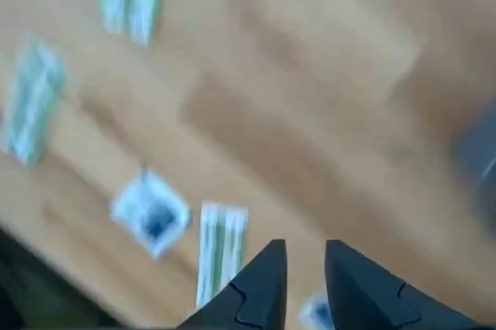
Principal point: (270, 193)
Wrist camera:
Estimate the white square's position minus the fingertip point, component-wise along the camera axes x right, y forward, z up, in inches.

(-4.4, 6.7, 0.1)

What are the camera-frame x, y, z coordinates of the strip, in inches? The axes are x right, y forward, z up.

(-2.0, 11.1, -1.9)

